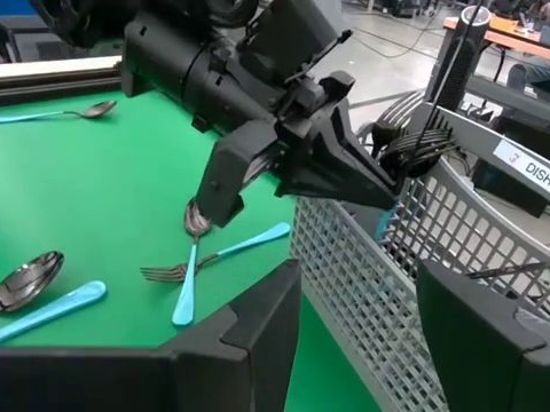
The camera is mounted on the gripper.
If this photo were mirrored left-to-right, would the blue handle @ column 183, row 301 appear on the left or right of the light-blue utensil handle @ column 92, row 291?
Left

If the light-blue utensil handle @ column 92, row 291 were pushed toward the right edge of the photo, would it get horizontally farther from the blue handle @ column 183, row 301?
No

